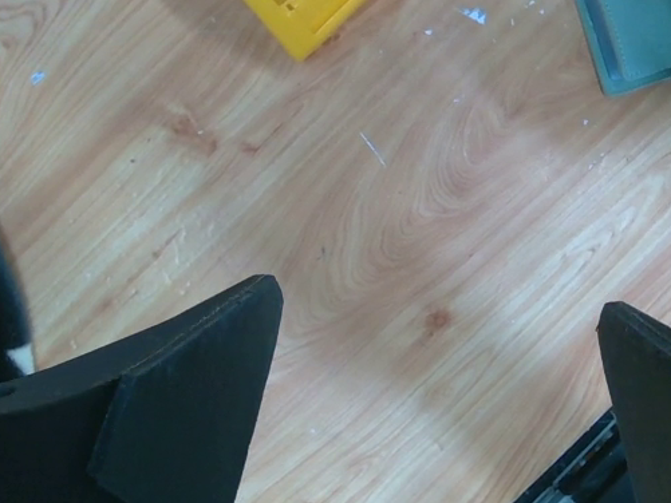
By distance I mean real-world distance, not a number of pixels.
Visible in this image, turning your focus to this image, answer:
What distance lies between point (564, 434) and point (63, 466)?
319 millimetres

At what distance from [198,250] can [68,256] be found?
6.7 centimetres

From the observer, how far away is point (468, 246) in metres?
0.32

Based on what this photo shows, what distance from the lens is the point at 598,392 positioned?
12.99 inches

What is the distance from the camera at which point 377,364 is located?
33.3 centimetres

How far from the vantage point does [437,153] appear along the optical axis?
0.32m

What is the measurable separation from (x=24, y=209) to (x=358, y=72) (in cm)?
18.8

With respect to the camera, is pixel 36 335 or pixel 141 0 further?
pixel 36 335

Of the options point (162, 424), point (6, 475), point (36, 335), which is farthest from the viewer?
point (36, 335)

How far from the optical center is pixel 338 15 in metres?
0.28

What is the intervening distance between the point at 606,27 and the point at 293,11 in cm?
16.7

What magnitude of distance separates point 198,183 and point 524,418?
0.750 feet

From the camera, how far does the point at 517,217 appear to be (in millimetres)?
319

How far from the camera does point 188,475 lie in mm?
113

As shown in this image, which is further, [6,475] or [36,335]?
[36,335]

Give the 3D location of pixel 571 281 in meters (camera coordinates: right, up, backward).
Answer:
(0.138, -0.018, -0.322)

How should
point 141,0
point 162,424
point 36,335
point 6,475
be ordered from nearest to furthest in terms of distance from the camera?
1. point 6,475
2. point 162,424
3. point 141,0
4. point 36,335

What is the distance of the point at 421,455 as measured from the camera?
1.110ft

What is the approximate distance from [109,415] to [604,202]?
0.30m

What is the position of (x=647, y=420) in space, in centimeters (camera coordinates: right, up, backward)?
(6.1, -3.3, -10.6)

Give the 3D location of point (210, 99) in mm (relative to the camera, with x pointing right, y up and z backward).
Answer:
(-64, 81, -318)

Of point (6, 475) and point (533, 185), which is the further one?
point (533, 185)

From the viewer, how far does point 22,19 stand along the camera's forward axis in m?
0.32
